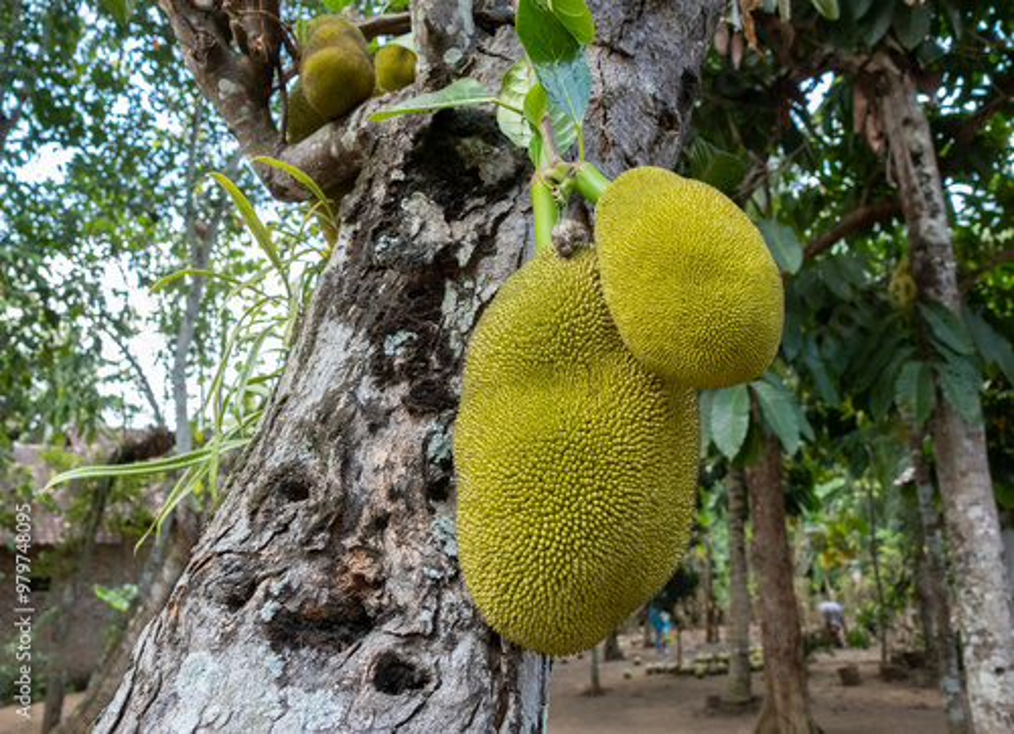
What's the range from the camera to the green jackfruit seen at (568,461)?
1.049 m
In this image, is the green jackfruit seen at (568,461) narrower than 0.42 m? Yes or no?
Yes
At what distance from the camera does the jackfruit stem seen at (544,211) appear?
1.198 m
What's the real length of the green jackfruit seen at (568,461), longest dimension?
0.402 m
